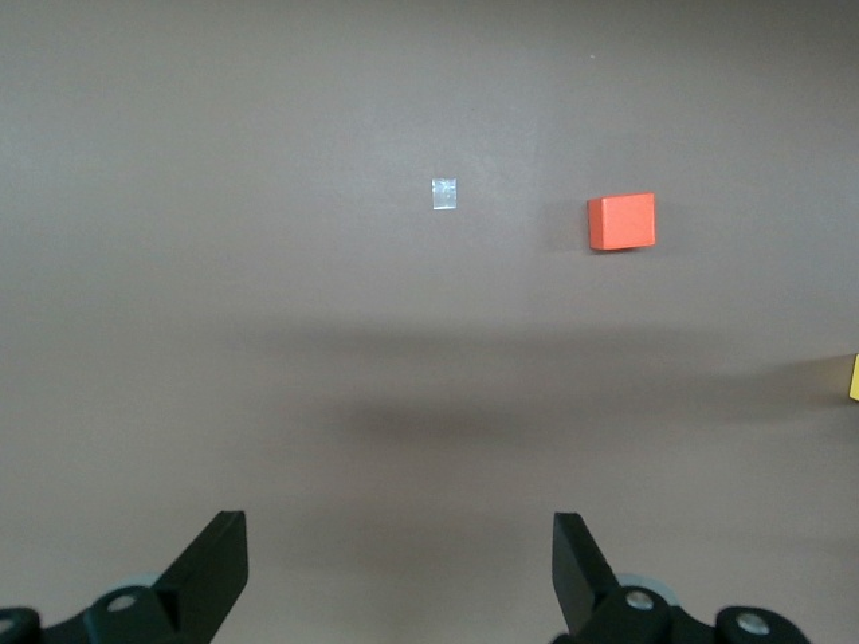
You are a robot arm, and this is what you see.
the red block seen at (622, 220) forward separation from the jaw tips along the gripper's pointing direction ... 13.0in
gripper lateral delta to the red block seen at (622, 220) ... right by 7.3in
